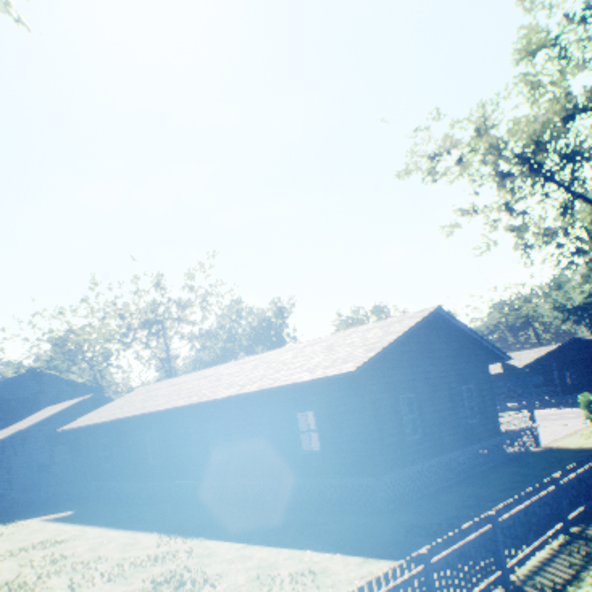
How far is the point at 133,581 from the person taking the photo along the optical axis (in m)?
11.4

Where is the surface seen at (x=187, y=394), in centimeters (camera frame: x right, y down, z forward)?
(-504, 461, 2302)

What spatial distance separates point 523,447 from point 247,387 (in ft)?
53.4

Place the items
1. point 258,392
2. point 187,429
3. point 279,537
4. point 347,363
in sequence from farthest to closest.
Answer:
point 187,429, point 258,392, point 347,363, point 279,537

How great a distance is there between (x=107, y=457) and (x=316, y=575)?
2315 centimetres

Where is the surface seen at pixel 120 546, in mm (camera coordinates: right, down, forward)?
(-5788, 8260, 15433)

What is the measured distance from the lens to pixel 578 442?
26572 millimetres

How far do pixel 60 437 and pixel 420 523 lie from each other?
84.1ft

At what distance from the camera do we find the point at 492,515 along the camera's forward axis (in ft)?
29.9

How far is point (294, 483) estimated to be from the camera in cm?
1844

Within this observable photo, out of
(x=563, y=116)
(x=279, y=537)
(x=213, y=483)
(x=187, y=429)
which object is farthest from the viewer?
(x=563, y=116)

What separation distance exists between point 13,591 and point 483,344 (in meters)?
20.1

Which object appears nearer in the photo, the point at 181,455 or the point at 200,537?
the point at 200,537

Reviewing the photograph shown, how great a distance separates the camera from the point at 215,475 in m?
21.2

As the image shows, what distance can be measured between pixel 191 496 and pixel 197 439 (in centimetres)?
274

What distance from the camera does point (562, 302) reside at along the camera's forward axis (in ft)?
260

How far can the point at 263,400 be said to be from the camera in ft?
64.4

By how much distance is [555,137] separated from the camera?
29.6 metres

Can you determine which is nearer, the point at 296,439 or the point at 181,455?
the point at 296,439

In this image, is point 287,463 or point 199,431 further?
point 199,431

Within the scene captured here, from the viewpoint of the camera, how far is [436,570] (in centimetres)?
753

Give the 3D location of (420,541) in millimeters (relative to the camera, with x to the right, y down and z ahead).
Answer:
(2986, 6009, 12332)

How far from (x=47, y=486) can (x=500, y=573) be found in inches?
1094
